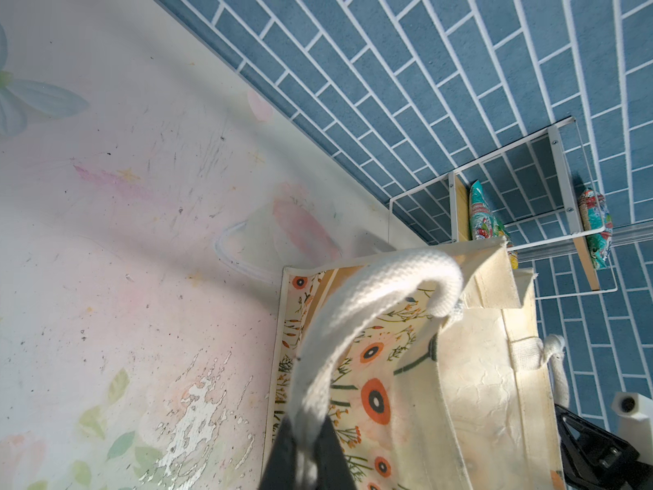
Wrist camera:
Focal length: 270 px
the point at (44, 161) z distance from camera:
262 millimetres
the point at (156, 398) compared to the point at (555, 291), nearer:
the point at (156, 398)
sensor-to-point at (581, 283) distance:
789 millimetres
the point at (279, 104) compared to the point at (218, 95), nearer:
the point at (218, 95)
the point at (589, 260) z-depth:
565 millimetres
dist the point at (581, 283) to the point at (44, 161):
1112 millimetres
